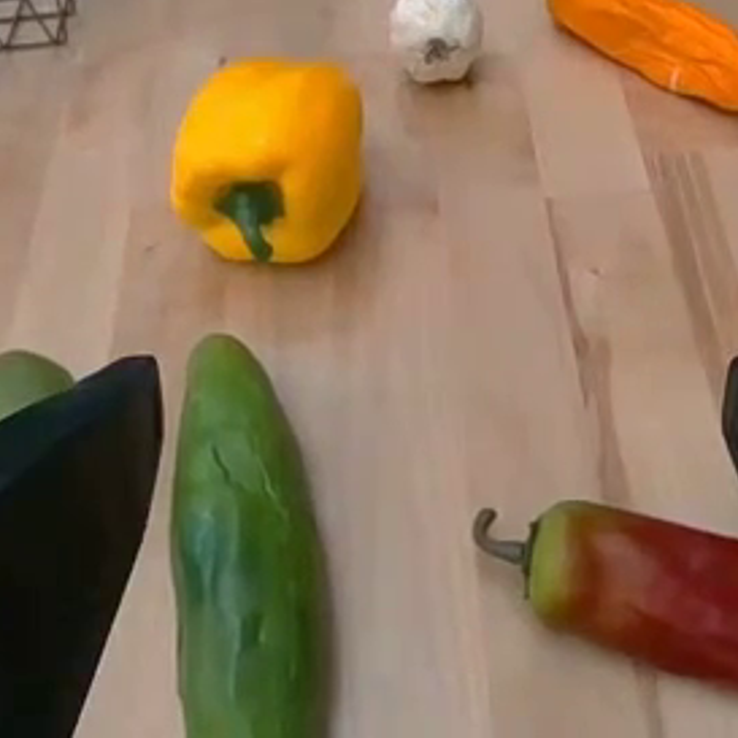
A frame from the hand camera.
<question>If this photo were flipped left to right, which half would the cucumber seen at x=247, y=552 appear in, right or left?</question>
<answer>right</answer>
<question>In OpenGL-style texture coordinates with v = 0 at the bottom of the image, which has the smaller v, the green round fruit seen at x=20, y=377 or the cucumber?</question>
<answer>the cucumber</answer>
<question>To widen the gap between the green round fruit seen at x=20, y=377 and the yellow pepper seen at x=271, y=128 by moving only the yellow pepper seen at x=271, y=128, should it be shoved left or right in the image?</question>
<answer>right</answer>
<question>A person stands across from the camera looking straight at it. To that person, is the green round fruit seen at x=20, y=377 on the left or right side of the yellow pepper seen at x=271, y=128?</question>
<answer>right</answer>
